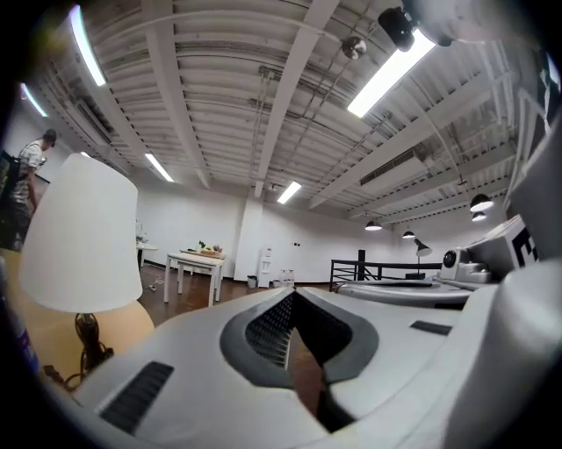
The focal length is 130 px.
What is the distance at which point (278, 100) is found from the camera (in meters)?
1.17

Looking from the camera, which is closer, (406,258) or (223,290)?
(223,290)

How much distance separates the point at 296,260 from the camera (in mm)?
3976

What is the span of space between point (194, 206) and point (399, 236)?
7.48 m

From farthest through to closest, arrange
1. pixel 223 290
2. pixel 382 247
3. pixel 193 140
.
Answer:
pixel 382 247 > pixel 223 290 > pixel 193 140

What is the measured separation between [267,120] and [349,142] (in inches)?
55.25

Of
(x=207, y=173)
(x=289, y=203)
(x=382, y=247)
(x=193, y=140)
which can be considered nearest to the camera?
(x=193, y=140)

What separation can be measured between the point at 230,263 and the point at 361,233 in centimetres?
495.1

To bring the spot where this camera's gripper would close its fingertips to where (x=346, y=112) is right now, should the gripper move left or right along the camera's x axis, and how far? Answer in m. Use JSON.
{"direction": "right", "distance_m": 0.766}

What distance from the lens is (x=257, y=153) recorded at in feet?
8.21

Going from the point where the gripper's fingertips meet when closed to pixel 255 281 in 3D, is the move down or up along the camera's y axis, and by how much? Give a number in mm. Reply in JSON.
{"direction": "down", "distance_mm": 1483}

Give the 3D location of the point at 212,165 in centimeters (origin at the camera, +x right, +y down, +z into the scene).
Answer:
(-193.7, -137.7, 289.9)

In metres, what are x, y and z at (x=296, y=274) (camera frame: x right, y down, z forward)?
(0.184, 1.689, 3.883)

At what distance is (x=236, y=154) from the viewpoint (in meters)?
2.54

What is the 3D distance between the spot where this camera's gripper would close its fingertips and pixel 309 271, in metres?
4.30

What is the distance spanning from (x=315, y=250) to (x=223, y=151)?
380.1cm

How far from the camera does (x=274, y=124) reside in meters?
1.50

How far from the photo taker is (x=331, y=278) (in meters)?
2.95

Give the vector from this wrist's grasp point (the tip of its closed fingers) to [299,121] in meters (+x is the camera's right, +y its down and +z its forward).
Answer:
(0.120, -1.540, 1.608)

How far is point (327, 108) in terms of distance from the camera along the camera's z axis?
4.739 ft

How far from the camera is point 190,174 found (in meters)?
3.25

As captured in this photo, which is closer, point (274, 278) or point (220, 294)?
point (220, 294)

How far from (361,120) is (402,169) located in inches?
47.64

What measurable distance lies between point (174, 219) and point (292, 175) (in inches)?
136.15

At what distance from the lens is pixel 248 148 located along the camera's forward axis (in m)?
2.36

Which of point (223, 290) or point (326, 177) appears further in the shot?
point (326, 177)

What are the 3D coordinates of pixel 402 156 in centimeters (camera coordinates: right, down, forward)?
(197.2, -112.3, 177.9)
